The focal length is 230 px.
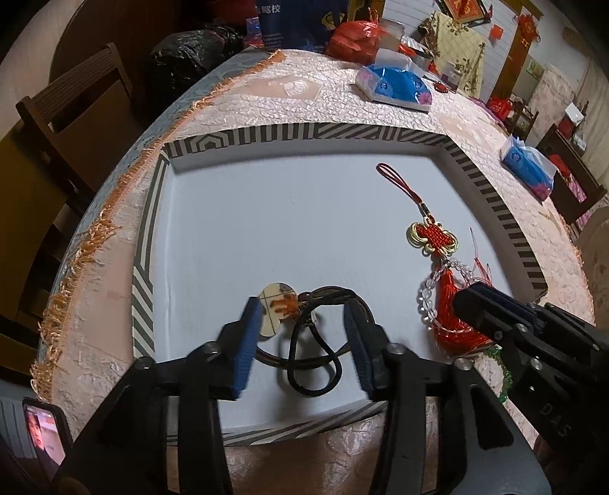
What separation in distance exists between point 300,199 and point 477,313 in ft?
0.513

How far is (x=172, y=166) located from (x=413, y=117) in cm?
38.5

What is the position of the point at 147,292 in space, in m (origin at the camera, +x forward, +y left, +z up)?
(0.118, 0.093, -0.026)

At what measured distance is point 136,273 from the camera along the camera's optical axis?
0.363ft

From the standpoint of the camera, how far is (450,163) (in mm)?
240

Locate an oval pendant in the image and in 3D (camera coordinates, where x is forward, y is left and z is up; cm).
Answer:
(280, 308), at (14.0, 1.3, -3.6)

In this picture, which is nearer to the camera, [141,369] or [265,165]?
[141,369]

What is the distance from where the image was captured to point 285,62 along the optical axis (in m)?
0.433

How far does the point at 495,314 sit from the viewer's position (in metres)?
0.088

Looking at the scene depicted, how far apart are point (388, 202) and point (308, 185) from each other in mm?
75

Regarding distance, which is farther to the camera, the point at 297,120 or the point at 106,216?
the point at 297,120

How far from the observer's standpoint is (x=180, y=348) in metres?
0.124

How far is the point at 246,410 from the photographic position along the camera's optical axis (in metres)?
0.111

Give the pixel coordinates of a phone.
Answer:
(44,438)

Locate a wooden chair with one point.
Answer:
[76,110]

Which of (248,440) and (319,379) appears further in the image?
(319,379)

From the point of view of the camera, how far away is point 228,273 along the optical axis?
154mm

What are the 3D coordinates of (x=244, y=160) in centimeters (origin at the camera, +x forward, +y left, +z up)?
(21.2, 5.5, 8.6)

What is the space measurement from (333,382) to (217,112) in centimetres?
34.0

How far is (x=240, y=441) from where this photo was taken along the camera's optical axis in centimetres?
7.6
